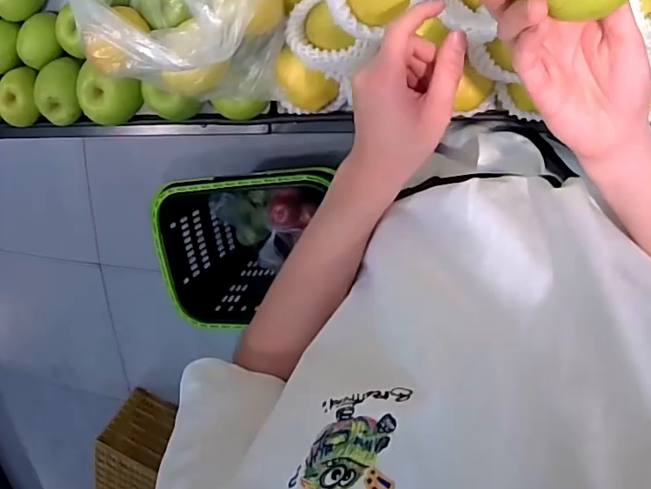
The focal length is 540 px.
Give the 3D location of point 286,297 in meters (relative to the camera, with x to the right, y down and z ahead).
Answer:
(-0.034, 0.045, 0.455)

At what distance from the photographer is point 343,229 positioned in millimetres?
438

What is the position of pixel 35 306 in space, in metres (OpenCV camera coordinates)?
(-1.214, 0.303, 1.982)

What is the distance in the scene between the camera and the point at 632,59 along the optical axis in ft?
0.896

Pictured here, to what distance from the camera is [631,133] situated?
31.0 cm

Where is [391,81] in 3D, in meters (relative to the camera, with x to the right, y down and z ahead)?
(0.045, -0.115, 0.365)

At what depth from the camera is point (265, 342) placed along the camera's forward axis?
0.456 meters

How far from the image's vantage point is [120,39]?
0.437m

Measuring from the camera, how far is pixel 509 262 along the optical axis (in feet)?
1.185

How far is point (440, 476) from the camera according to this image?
0.239m

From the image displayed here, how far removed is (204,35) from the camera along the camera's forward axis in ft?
1.438

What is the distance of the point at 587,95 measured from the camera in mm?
297
